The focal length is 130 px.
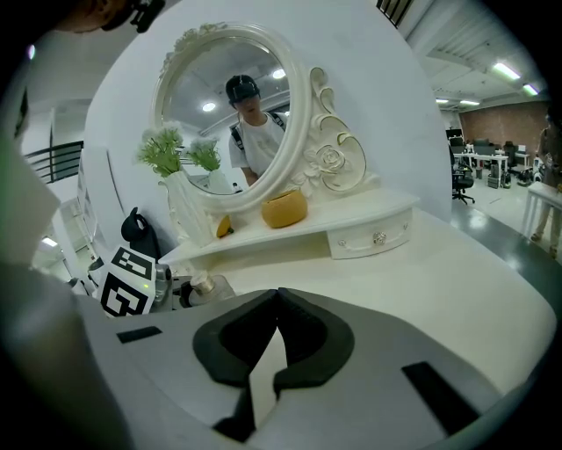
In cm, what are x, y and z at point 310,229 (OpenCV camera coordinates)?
(5.1, 1.2, 22.5)

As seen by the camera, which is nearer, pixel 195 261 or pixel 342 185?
pixel 342 185

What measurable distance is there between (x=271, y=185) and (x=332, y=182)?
147mm

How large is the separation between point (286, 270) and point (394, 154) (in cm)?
39.3

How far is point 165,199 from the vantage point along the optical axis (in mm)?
483

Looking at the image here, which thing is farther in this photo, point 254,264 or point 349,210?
point 254,264

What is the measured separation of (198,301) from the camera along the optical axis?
0.15m

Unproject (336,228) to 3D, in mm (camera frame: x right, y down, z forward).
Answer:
(98, 10, 221)

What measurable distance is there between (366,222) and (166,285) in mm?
323

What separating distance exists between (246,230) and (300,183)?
0.18 metres

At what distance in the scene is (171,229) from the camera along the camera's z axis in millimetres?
575

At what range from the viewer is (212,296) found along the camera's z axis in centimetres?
15.5

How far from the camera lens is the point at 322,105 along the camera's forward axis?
23.5 cm

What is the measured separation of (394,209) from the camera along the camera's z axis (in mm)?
180

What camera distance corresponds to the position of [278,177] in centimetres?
30.9

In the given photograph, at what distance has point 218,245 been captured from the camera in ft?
1.00

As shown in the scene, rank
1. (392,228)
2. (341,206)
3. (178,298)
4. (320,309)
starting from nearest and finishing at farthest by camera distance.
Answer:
1. (320,309)
2. (178,298)
3. (392,228)
4. (341,206)
